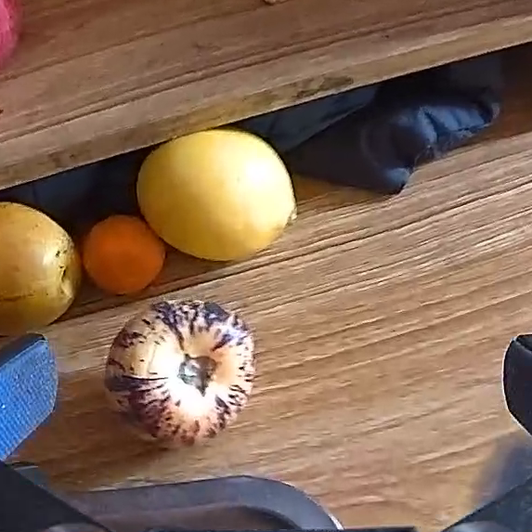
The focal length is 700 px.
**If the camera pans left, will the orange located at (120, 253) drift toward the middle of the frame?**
yes

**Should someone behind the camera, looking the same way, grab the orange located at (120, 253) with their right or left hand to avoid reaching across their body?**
left

